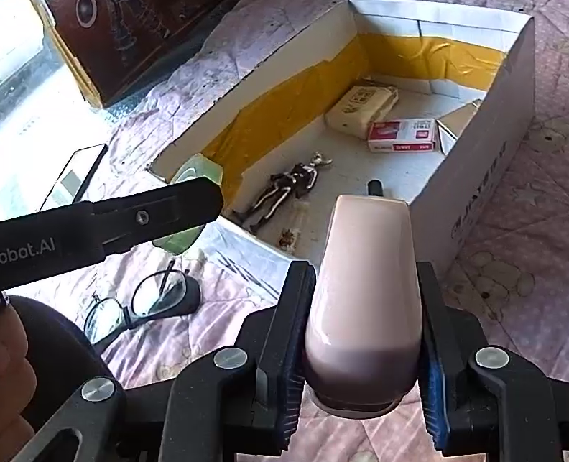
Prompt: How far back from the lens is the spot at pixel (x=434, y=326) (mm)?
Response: Roughly 91 mm.

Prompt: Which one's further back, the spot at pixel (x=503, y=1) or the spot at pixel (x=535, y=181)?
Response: Probably the spot at pixel (x=503, y=1).

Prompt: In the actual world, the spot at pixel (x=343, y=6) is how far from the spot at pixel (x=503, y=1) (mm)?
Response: Close to 310 mm.

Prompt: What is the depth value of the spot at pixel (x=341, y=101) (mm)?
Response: 489 mm.

